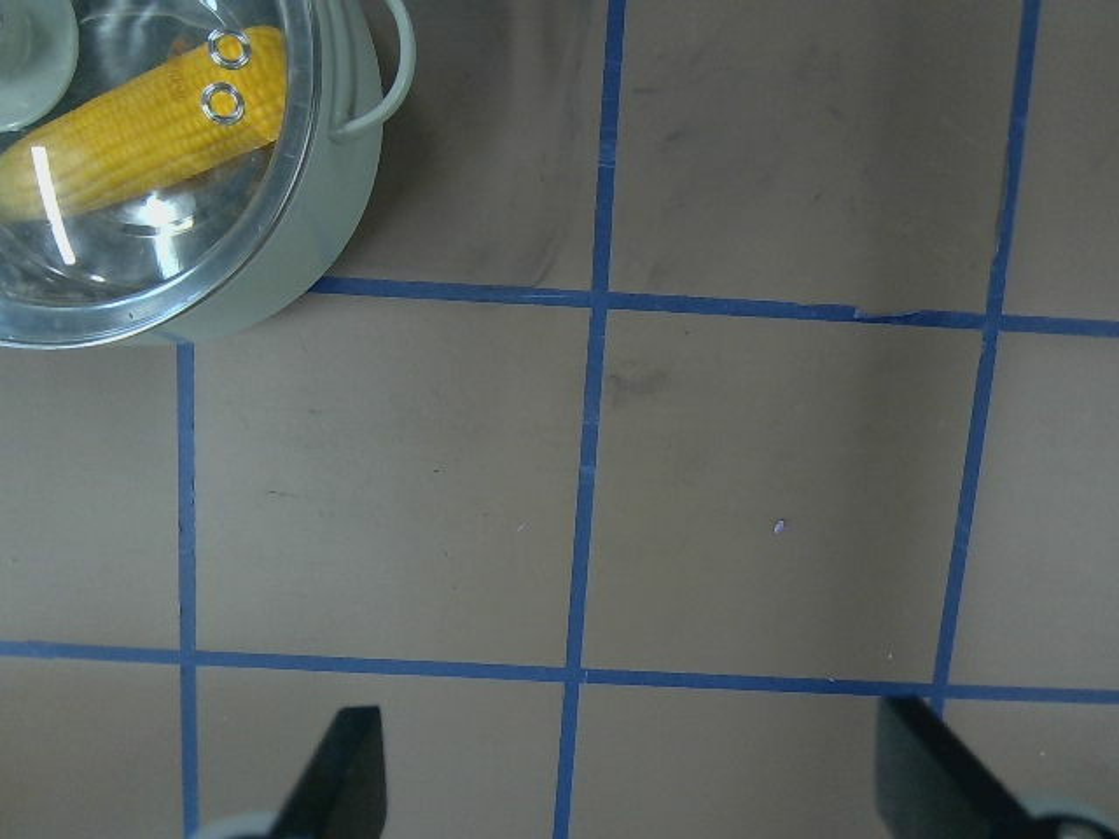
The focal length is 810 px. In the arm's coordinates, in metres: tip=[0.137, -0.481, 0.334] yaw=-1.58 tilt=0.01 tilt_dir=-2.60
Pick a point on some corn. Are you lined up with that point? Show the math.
Corn: at (149, 124)
Where the gripper would land: (581, 458)
Error right in the picture ≈ -0.199 m
Error up in the picture ≈ 0.173 m
Picture right, in the arm's axes = (cos(yaw), sin(yaw)) = (cos(-1.58), sin(-1.58)) = (-0.009, -1.000)
Picture up, in the arm's axes = (-sin(yaw), cos(yaw)) = (1.000, -0.009)
Move = error right × picture right + error up × picture up = -0.199 × (-0.009, -1.000) + 0.173 × (1.000, -0.009) = (0.175, 0.197) m
Goal = tip + move = (0.137, -0.481) + (0.175, 0.197) = (0.312, -0.284) m
Length of the move = √(0.175² + 0.197²) = 0.264 m
Lined up (within 0.02 m)? 0.264 ≥ 0.02, so no
